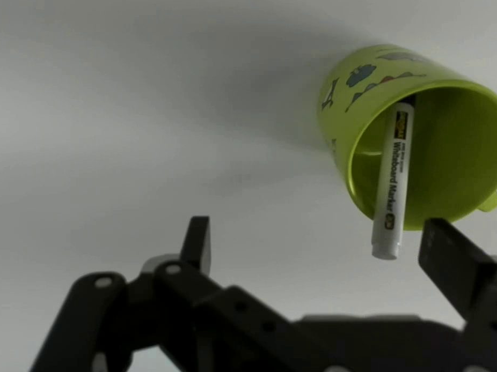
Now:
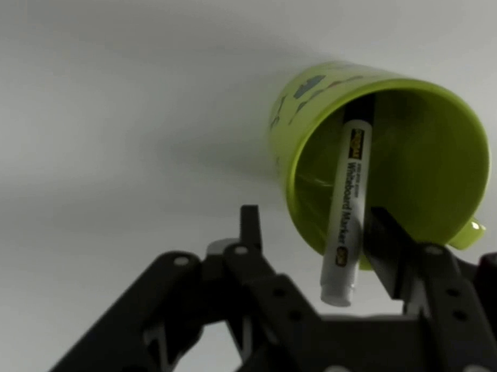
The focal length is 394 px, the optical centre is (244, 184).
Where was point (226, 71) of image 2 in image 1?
[282, 56]
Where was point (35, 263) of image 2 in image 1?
[116, 221]
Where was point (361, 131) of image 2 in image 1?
[405, 113]
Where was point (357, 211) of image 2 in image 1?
[402, 183]
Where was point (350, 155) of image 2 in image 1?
[396, 135]
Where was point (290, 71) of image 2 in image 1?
[339, 54]
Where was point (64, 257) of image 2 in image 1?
[140, 216]
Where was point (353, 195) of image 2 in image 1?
[399, 170]
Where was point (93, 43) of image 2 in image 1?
[166, 34]
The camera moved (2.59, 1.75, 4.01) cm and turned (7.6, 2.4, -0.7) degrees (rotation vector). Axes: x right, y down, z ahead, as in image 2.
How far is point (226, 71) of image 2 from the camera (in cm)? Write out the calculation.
Same point in image 1: (282, 56)
Lens distortion: small
With the camera's turn undone = (282, 56) rotated by (-7.6, -2.4, 0.7) degrees = (266, 112)
Disparity in y = 112 − 71 = 41 px
Pixels from centre = 112 − 184 = -72 px
Depth = (focal length × move down − pixels from centre × move ahead) / disparity = (394 × 1.75 − (-72) × 4.01) / 41 = (689.5 − (-288.72)) / 41 = 978.22 / 41 = 23.9 cm
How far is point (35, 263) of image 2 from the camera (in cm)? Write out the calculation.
Same point in image 1: (116, 221)
Lens distortion: small
With the camera's turn undone = (116, 221) rotated by (-7.6, -2.4, 0.7) degrees = (94, 274)
Disparity in x = 94 − 35 = 59 px
Pixels from centre = 94 − 244 = -150 px
Depth = (focal length × move right − pixels from centre × move ahead) / disparity = (394 × 2.59 − (-150) × 4.01) / 59 = (1020.46 − (-601.5)) / 59 = 1621.96 / 59 = 27.5 cm
